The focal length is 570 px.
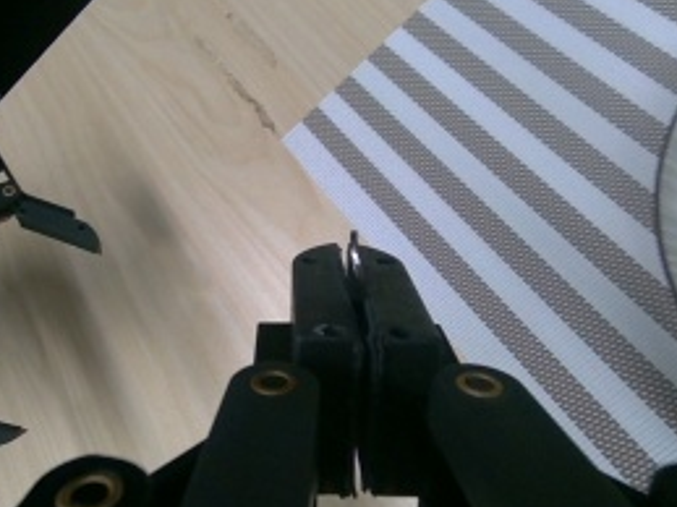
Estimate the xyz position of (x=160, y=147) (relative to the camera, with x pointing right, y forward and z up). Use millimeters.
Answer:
(-106, 329, 63)

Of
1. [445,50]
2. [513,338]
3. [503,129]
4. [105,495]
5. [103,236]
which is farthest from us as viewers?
[103,236]

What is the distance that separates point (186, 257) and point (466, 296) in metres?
0.148

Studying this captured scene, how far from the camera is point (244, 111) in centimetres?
31.2

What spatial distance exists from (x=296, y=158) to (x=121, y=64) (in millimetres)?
161

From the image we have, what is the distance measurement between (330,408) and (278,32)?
0.926 feet

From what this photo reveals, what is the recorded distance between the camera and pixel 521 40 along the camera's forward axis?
0.858 feet

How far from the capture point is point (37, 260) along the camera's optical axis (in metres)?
0.344

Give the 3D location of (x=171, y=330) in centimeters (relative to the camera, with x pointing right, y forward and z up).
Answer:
(-8.8, 29.2, -4.0)

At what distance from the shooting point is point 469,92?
0.264 meters

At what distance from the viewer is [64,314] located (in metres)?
0.324

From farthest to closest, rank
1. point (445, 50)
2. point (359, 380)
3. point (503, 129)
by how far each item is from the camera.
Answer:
1. point (445, 50)
2. point (503, 129)
3. point (359, 380)

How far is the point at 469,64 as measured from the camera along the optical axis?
268 millimetres

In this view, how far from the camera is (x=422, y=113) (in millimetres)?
270

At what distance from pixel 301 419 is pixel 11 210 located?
0.782 ft

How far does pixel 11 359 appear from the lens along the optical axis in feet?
1.086

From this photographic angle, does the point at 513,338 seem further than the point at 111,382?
No

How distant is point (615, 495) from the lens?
0.056 m

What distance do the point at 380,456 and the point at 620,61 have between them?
0.734 feet

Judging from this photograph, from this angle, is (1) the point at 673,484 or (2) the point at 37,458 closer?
(1) the point at 673,484

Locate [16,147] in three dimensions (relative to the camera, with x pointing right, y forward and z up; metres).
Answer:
(-0.230, 0.384, 0.076)

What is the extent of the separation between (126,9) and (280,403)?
1.270 ft
